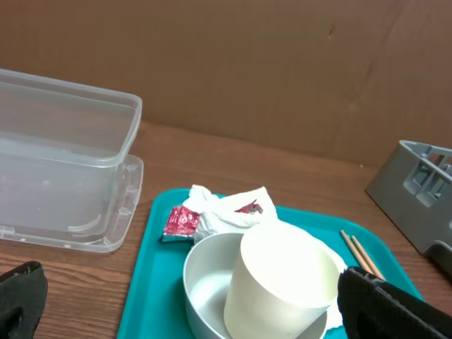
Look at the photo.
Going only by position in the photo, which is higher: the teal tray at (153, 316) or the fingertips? the fingertips
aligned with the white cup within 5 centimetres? no
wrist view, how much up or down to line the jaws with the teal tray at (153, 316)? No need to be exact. down 15 centimetres
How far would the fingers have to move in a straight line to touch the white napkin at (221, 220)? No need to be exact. 24 centimetres
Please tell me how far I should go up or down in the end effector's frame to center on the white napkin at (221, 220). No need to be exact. down 13 centimetres
